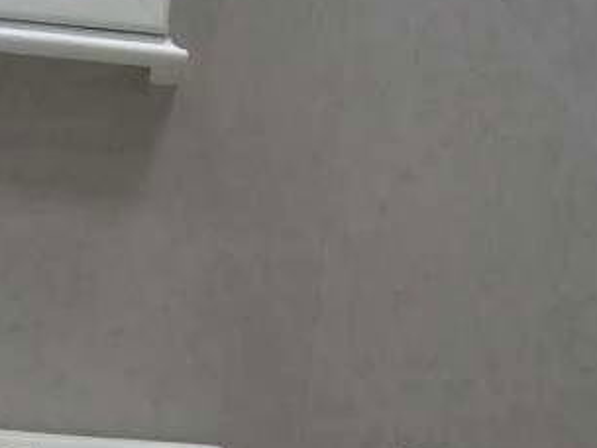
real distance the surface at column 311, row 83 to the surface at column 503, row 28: 0.207 metres
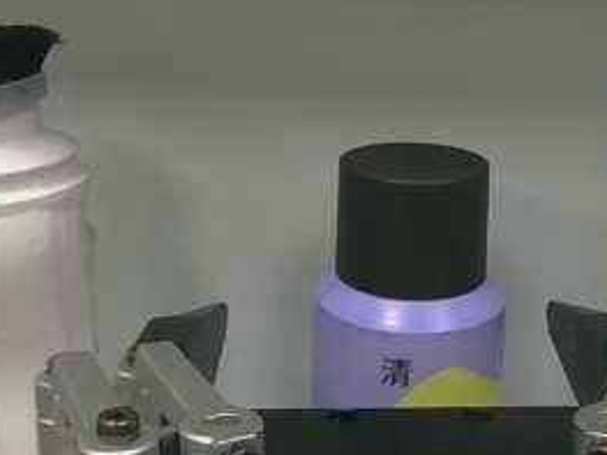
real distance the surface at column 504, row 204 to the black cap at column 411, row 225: 0.070 metres
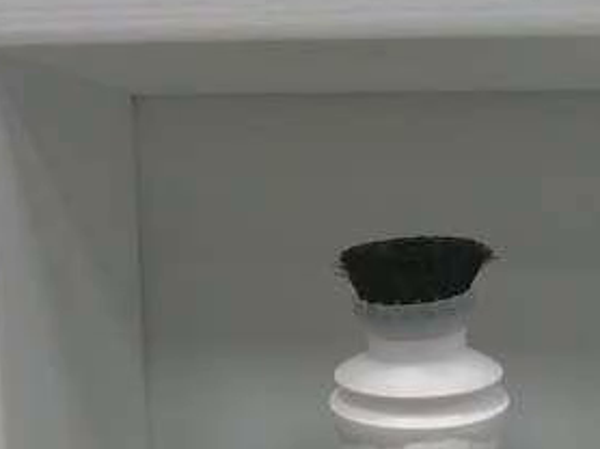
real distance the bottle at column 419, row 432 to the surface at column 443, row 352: 0.019 metres
